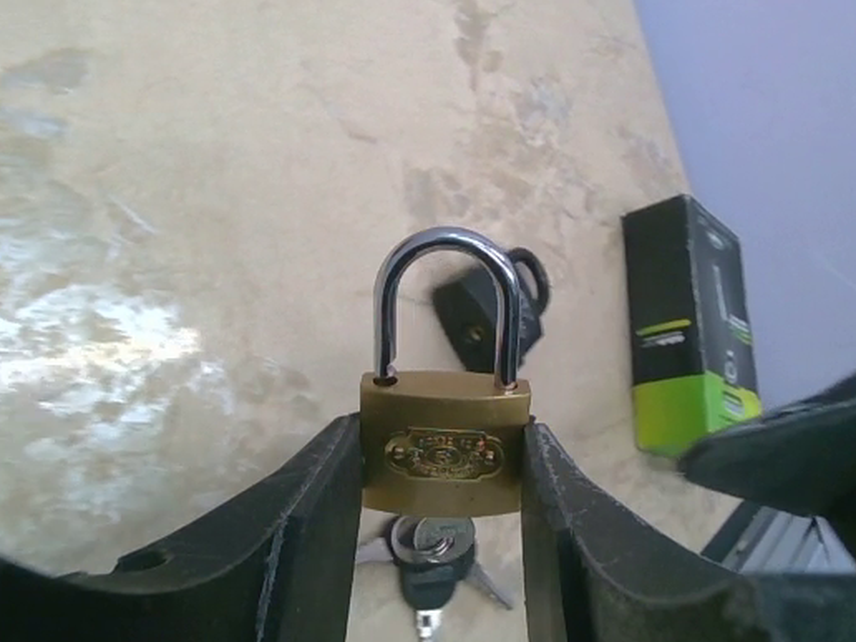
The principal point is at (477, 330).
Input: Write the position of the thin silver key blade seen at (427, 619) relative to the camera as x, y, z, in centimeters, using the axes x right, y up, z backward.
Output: (-2.2, -12.6, -28.0)
